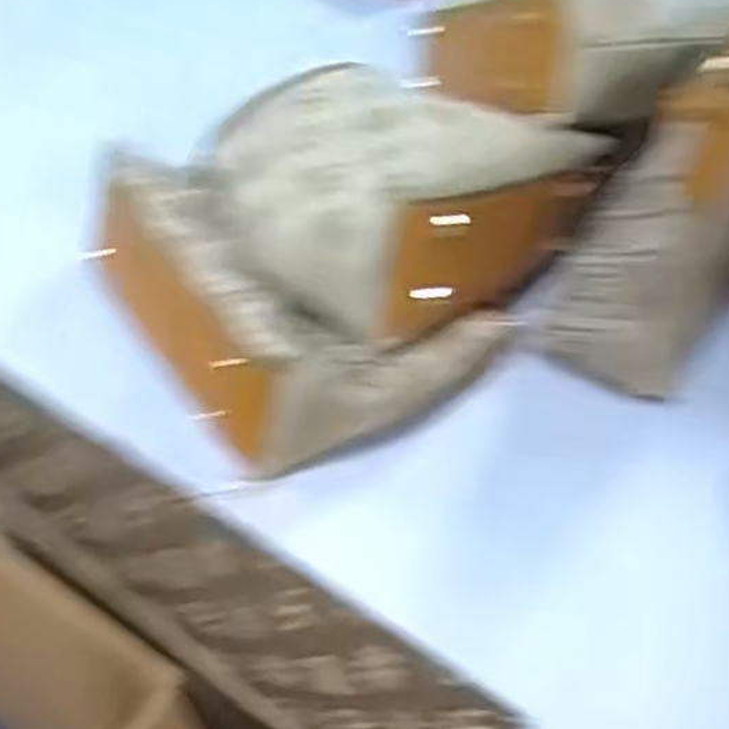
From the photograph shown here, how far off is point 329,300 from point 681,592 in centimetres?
20.4

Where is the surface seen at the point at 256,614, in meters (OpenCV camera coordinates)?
(-0.051, 0.119, 0.447)

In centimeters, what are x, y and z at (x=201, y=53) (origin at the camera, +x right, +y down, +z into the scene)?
(-13.0, -24.5, 77.3)

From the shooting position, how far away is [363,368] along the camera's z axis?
432 mm

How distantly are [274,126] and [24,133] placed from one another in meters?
0.305

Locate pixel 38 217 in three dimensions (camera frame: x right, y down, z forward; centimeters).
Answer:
(-23.5, -10.5, 68.8)

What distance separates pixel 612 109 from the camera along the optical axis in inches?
20.10

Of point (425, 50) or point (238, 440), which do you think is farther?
point (425, 50)

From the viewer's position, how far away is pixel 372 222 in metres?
0.417

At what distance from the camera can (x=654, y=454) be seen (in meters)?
0.470

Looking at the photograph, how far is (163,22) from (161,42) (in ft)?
0.076

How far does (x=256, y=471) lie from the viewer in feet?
1.458

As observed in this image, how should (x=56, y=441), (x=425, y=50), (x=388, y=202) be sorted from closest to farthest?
(x=388, y=202) < (x=56, y=441) < (x=425, y=50)

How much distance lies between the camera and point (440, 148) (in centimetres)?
42.6

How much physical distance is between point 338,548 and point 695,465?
0.577 feet

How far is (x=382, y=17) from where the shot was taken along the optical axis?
0.803m

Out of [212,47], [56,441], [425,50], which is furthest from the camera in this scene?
[212,47]

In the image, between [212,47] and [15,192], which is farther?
[212,47]

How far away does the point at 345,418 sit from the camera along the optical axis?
443 mm

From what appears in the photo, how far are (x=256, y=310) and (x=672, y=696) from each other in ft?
0.808

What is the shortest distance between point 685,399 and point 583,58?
0.180 meters

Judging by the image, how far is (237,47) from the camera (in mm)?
782

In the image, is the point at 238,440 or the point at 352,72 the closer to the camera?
the point at 238,440
